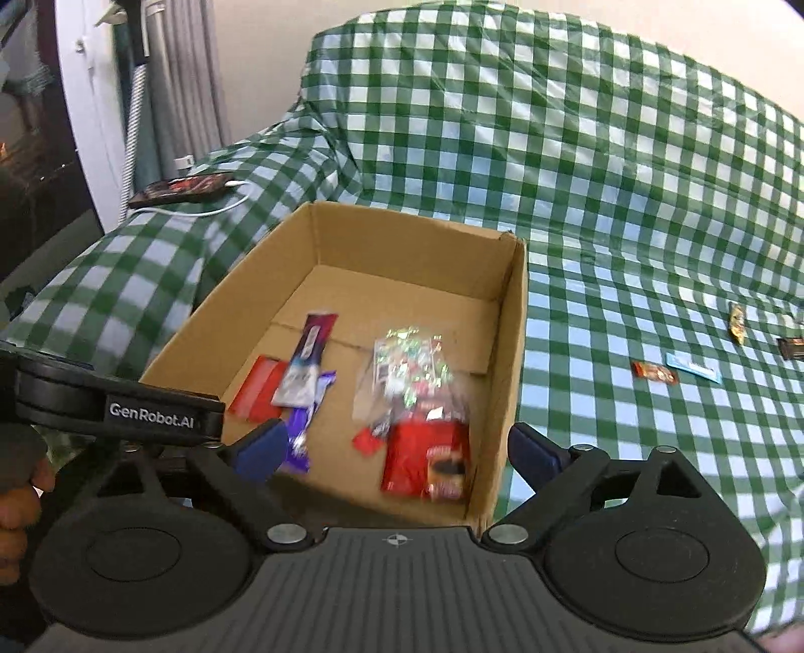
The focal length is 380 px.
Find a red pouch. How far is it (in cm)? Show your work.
Location: (428, 454)
Opposite edges: (386, 455), (468, 462)
Size in the image = √((468 - 386)² + (462 - 455)²) = 82 px
True size ≈ 7.3 cm
Distance = focal length × true size / size in the image = 380 × 7.3 / 82 = 33.8 cm
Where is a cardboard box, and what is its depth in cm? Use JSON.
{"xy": [386, 270], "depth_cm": 50.8}
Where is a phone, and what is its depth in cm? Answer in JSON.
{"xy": [199, 187], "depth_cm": 42.4}
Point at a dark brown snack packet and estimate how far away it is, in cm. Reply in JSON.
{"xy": [646, 370], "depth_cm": 42.7}
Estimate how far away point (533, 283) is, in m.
0.564
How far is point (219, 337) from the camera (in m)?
0.350
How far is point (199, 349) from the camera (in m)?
0.321
